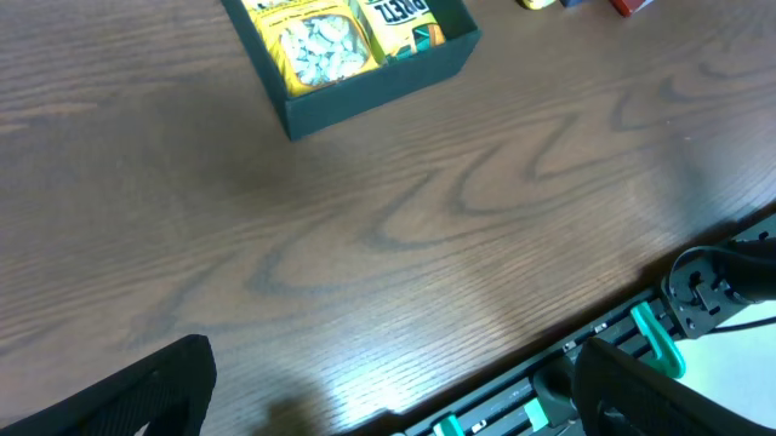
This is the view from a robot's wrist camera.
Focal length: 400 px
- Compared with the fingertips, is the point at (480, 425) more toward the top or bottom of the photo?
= bottom
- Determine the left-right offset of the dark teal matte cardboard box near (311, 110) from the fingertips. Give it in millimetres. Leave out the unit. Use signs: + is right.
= -72
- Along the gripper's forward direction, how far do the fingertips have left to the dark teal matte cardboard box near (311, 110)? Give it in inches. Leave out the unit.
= 11.5
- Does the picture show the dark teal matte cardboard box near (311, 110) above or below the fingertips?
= above
